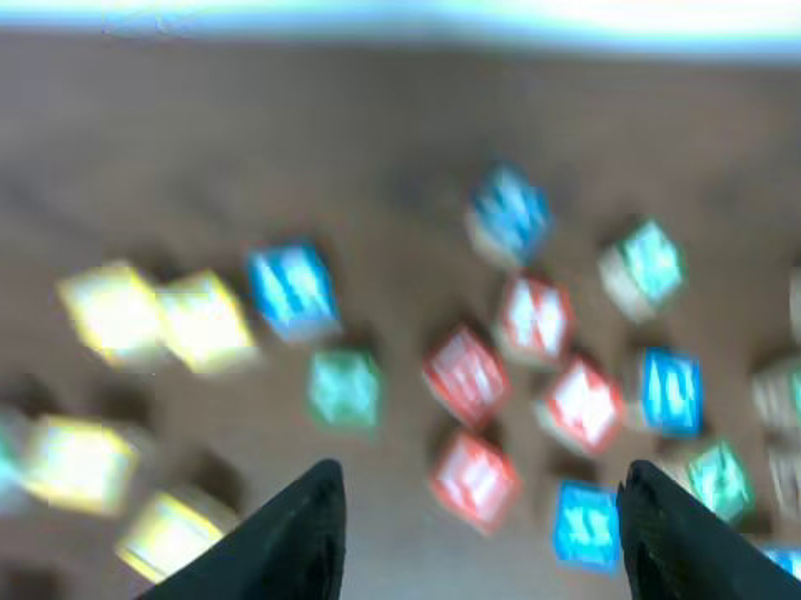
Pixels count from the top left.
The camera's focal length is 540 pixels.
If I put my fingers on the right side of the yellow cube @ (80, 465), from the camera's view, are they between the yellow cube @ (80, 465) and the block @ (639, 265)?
yes
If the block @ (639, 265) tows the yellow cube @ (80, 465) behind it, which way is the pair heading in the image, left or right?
right
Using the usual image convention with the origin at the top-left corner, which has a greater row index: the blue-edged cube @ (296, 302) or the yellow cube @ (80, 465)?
the yellow cube
